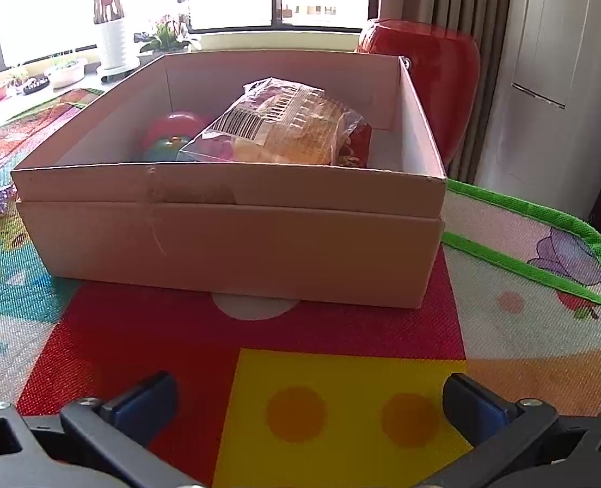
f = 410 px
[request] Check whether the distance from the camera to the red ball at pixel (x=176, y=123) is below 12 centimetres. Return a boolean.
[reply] false
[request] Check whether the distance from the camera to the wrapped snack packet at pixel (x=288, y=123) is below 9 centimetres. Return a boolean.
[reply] false
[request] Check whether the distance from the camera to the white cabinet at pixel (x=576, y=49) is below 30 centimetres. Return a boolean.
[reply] false
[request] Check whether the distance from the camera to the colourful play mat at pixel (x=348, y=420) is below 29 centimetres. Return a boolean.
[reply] true
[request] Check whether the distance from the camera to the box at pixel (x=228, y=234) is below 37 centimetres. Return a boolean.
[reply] true
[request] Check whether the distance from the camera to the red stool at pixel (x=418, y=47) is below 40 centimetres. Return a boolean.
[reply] false
